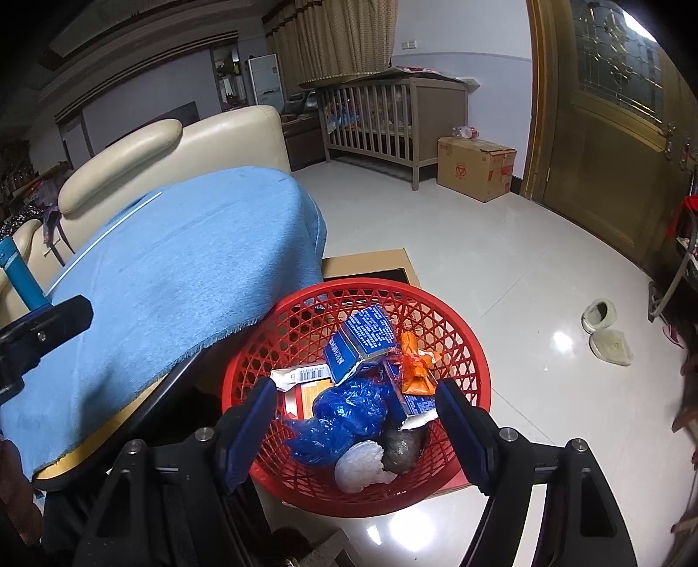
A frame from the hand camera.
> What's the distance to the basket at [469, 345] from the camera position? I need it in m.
Approximately 0.237 m
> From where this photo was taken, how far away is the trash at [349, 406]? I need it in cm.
Approximately 24.1 cm
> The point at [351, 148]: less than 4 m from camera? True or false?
True
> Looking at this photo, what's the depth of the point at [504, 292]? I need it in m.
Approximately 1.048 m
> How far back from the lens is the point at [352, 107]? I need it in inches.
Approximately 70.3 in
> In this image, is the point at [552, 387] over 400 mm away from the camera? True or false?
True
